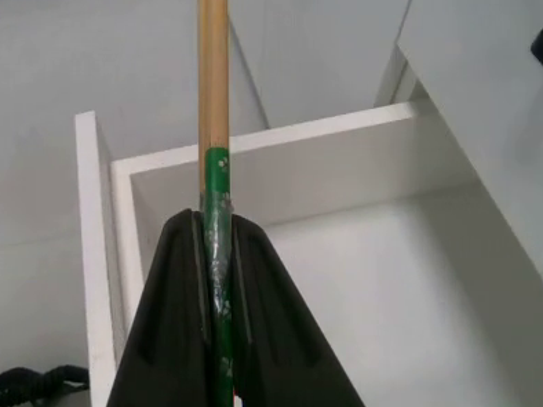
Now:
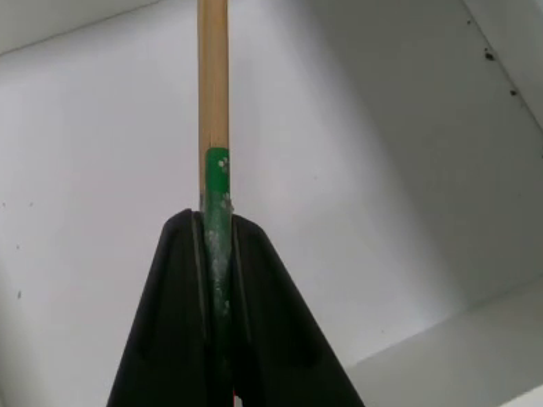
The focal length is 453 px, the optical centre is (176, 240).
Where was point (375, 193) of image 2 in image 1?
[481, 376]
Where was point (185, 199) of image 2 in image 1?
hidden
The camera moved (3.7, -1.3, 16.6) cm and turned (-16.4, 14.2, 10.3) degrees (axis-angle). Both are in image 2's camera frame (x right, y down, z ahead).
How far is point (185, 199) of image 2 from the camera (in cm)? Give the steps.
Same point in image 1: hidden, so can't triangulate
Depth: about 30.6 cm
